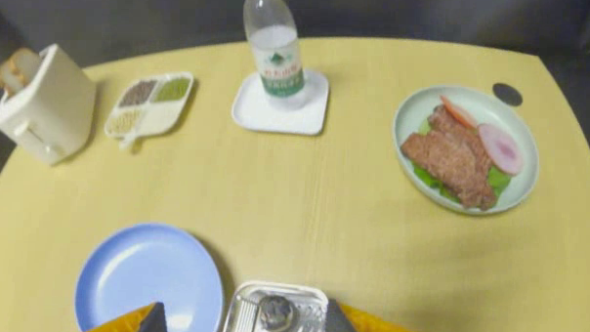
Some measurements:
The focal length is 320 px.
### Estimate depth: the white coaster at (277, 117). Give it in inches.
about 17.2 in

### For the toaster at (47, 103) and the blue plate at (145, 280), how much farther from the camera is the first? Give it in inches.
about 2.4 in

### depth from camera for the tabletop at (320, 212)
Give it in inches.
about 13.8 in

